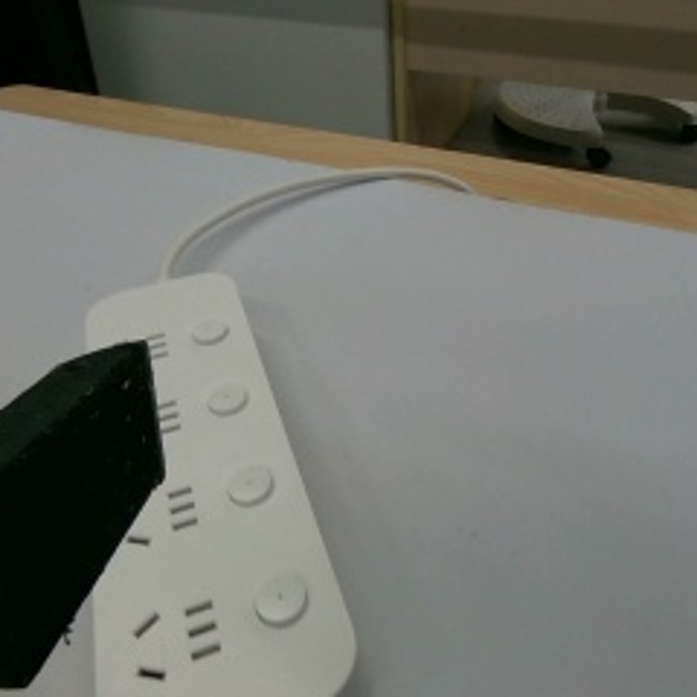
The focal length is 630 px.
**For my lab report, what is the width of the round button seen at (283, 593) (metres)? Format: JSON**
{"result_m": 0.014}

**Could you estimate how far the white plastic power strip seen at (219, 602) is from the camera (metres)? Format: JSON**
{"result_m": 0.177}

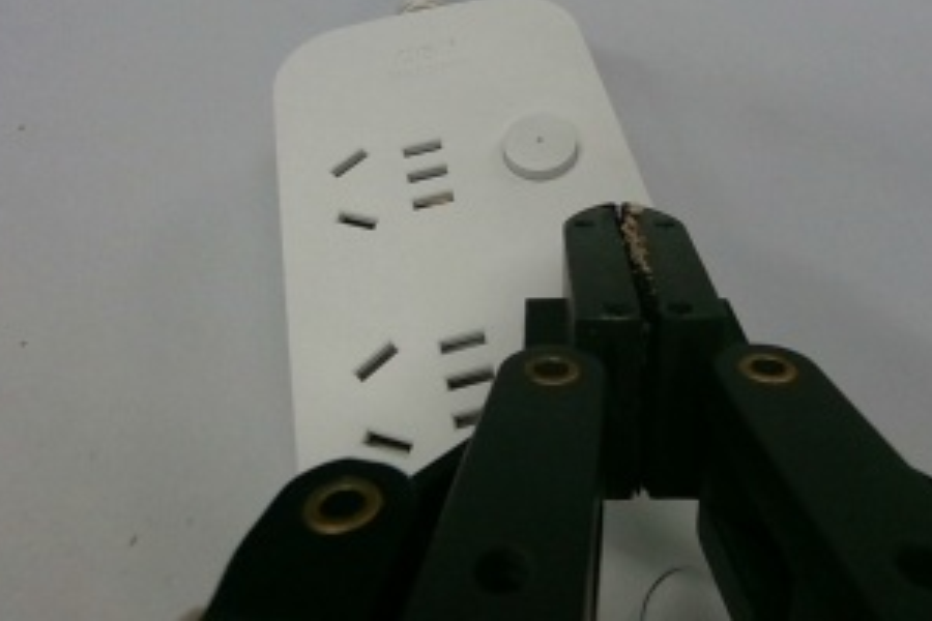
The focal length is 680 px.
**Could you estimate how far the power strip seen at (455, 144) is from the camera (metres)? Format: JSON**
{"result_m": 0.130}

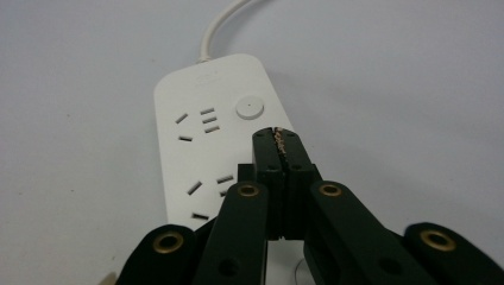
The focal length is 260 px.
**Could you estimate how far the round button seen at (251, 103) is from the camera (metres)? Format: JSON**
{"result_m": 0.135}

